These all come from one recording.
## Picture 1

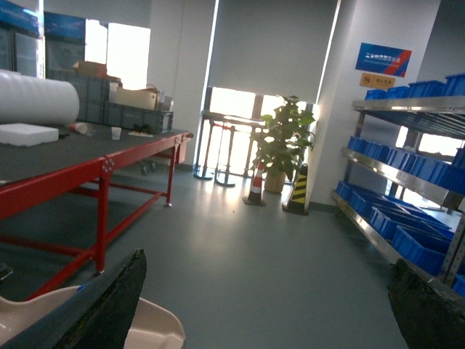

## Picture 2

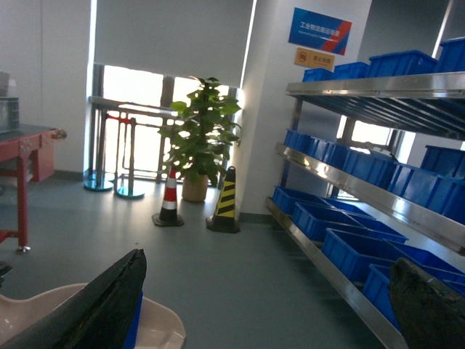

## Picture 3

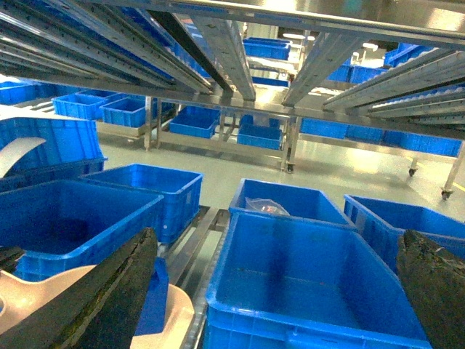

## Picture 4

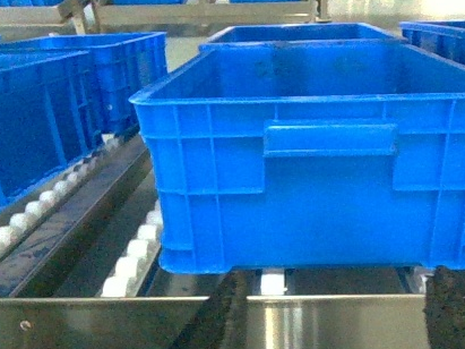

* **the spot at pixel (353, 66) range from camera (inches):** 30
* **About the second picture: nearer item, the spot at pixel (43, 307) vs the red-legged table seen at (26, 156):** spot at pixel (43, 307)
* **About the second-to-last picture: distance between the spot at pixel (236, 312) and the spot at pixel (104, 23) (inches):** 16
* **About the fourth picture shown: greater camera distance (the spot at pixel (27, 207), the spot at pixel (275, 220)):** spot at pixel (27, 207)
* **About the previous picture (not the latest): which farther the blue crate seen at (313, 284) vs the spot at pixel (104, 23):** blue crate seen at (313, 284)
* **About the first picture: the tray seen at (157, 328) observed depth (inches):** 15
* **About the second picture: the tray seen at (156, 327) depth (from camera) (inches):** 15
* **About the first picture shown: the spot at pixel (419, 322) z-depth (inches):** 3
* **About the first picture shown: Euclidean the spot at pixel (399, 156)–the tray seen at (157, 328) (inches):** 102
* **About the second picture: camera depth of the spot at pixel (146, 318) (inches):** 14
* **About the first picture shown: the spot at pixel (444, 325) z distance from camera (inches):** 3
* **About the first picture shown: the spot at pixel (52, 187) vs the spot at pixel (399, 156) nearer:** spot at pixel (52, 187)
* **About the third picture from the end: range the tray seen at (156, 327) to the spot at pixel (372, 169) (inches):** 64
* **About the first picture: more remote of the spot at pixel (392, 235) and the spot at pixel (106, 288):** spot at pixel (392, 235)
